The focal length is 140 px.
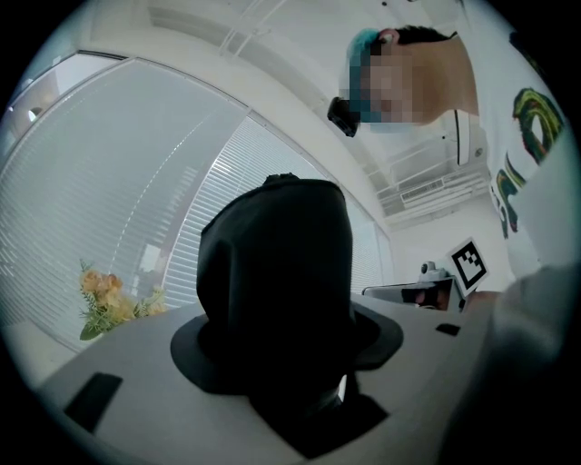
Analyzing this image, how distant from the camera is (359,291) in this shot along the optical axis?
105.8 cm

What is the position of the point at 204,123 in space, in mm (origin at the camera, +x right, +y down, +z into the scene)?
(-448, -563, 531)

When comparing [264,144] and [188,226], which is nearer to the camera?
[188,226]

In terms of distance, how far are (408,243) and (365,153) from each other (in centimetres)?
211.9

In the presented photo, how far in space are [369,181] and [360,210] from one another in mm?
1530

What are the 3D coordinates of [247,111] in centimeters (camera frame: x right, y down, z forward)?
(-30.1, -83.4, 73.9)

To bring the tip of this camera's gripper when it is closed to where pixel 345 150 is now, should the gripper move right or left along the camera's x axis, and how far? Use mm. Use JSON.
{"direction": "right", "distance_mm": 896}

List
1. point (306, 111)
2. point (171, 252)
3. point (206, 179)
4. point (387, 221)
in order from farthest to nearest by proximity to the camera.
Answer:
point (387, 221) > point (306, 111) > point (206, 179) > point (171, 252)

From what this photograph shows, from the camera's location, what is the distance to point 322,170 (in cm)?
121.1

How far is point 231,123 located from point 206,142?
241 mm

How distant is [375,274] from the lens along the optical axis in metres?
1.439

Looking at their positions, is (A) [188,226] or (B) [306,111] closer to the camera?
(A) [188,226]

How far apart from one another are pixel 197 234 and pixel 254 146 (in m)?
0.616

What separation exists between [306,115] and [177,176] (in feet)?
5.429

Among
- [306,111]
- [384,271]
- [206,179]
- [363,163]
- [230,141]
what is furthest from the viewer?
[363,163]

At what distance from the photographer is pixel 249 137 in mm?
722

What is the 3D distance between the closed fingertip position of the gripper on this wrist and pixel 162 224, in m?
0.512

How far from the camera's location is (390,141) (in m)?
1.694

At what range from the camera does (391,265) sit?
2.213 m

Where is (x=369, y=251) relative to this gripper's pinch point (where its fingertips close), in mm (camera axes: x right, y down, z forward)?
(916, 170, 1360)

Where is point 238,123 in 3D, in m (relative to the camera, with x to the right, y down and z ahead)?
(-0.324, -0.671, 0.680)

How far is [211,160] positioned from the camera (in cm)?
53.5

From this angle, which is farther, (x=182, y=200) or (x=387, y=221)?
(x=387, y=221)

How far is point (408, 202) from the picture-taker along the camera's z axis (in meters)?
2.209

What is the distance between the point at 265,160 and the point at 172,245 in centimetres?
67.0

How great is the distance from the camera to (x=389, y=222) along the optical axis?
8.938 feet

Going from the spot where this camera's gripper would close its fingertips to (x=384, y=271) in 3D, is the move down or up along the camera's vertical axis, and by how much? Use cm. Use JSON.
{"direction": "down", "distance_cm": 52.7}
